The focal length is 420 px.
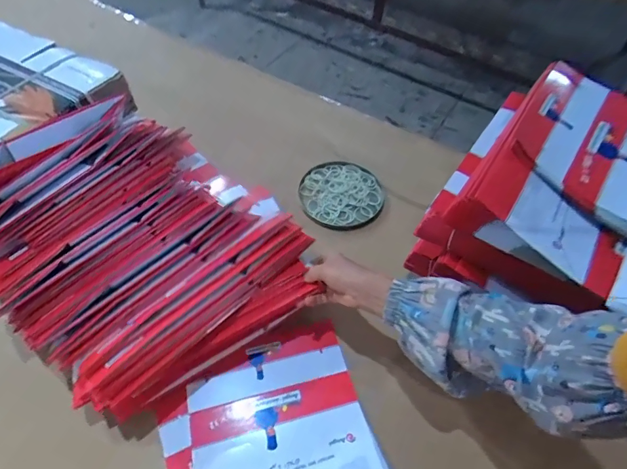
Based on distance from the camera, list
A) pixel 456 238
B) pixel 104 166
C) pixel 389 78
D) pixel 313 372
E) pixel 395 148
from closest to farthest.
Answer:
pixel 456 238 < pixel 313 372 < pixel 104 166 < pixel 395 148 < pixel 389 78

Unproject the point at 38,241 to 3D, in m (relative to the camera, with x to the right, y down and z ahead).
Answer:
(-0.450, 0.011, 0.681)

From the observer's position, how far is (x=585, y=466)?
1.783ft

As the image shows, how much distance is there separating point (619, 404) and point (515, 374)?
0.109m

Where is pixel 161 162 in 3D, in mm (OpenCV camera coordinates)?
(-287, -135, 783)

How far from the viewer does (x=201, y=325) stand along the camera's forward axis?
561 millimetres

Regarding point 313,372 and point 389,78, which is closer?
point 313,372

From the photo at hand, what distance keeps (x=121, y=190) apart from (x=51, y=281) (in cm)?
21.2

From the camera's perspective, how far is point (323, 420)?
0.579 meters

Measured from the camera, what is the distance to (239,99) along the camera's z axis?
3.364 ft

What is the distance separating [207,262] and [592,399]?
474 millimetres

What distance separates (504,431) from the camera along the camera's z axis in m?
0.577

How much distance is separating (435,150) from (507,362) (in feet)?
1.823

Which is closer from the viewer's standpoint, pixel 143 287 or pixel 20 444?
pixel 143 287

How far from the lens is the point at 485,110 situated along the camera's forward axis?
2020 millimetres

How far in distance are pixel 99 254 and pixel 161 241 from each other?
0.299ft

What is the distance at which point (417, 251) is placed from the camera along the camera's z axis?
651 millimetres

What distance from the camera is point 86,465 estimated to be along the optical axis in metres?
0.801

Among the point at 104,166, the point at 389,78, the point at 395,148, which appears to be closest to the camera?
the point at 104,166

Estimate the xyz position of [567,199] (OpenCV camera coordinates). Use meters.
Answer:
(0.316, -0.044, 0.518)

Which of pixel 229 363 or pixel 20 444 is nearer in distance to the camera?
pixel 229 363

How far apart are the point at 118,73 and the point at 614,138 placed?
85.6cm

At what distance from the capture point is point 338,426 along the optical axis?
1.872ft
